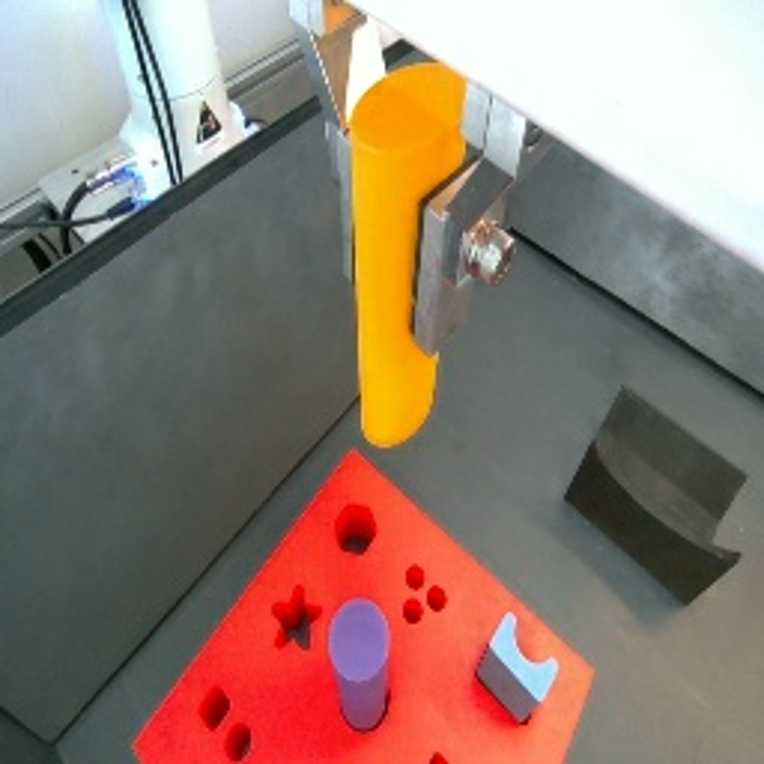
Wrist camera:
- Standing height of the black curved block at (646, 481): 2.6 inches.
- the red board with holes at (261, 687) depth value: 13.0 inches.
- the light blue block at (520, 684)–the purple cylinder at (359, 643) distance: 4.4 inches.
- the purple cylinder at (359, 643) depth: 9.8 inches.
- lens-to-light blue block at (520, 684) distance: 11.3 inches.
